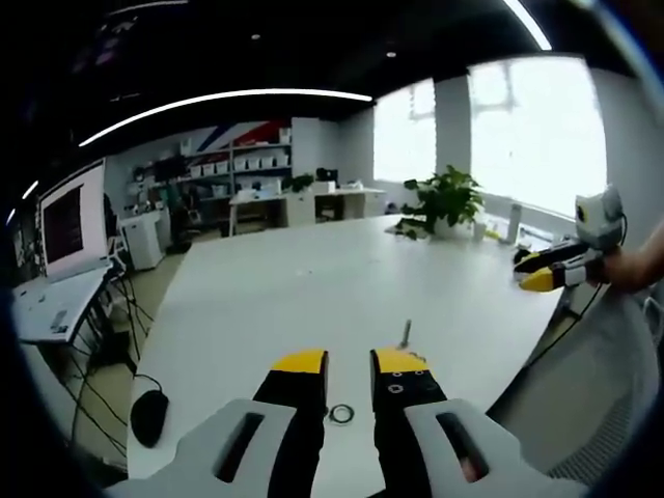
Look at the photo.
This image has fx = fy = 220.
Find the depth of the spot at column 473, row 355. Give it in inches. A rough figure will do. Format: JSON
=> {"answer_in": 13}
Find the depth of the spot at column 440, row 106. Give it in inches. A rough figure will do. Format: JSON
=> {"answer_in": 91}
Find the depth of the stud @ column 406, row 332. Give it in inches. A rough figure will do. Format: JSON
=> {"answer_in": 14}
